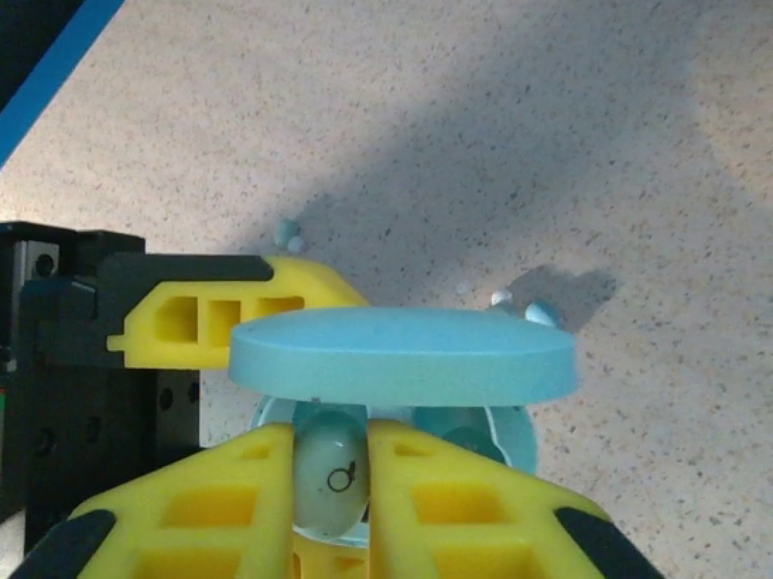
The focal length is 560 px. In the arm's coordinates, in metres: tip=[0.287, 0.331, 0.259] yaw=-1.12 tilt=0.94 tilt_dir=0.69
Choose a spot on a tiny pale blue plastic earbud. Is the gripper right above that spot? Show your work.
Tiny pale blue plastic earbud: pixel (331, 469)
Where the gripper would land: (331, 451)
Offset right in the picture ≈ 0.003 m
Offset up in the picture ≈ -0.004 m
Picture right, in the arm's axes = (cos(yaw), sin(yaw)) = (cos(-1.12), sin(-1.12)) = (0.436, -0.900)
Picture up, in the arm's axes = (-sin(yaw), cos(yaw)) = (0.900, 0.436)
Move = offset right × picture right + offset up × picture up = 0.003 × (0.436, -0.900) + (-0.004) × (0.900, 0.436) = (-0.002, -0.004) m
Goal = tip + move = (0.287, 0.331) + (-0.002, -0.004) = (0.285, 0.327) m
Distance to move = √((-0.002)² + (-0.004)²) = 0.004 m
Lined up (within 0.02 m)? 0.004 < 0.02, so yes
